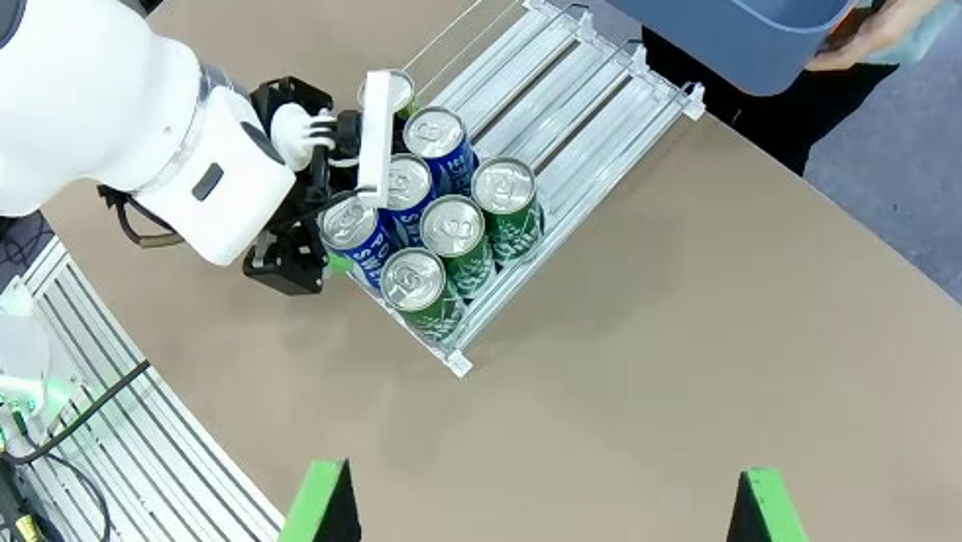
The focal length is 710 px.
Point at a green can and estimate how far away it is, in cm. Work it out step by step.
Position in the image: (452, 226)
Edge pixels: (441, 258), (484, 230)
Size in the image = sqrt((484 - 441)^2 + (258 - 230)^2) = 51 px
Actual size ≈ 4.0 cm
Distance = focal length * actual size / size in the image = 710 * 4.0 / 51 = 55.7 cm
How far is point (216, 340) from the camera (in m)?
0.685
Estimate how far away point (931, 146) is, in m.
1.656
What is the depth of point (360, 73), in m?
0.770
